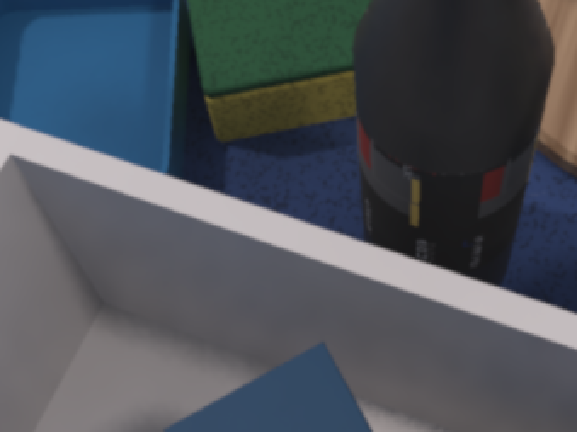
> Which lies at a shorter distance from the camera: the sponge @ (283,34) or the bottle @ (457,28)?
the bottle
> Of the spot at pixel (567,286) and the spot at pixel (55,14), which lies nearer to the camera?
the spot at pixel (567,286)
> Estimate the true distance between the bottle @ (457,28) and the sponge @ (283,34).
174 mm
